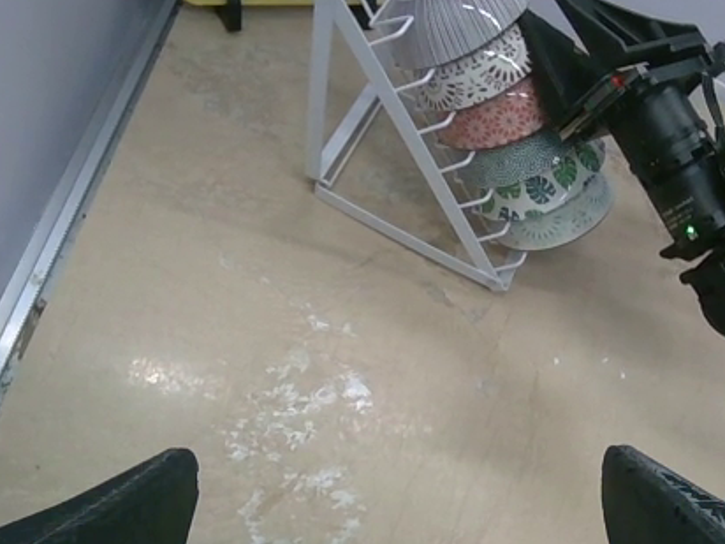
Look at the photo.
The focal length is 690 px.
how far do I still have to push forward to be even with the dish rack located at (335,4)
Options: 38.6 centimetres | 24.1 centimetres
38.6 centimetres
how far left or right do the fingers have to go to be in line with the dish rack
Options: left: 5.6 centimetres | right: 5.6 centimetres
left: 5.6 centimetres
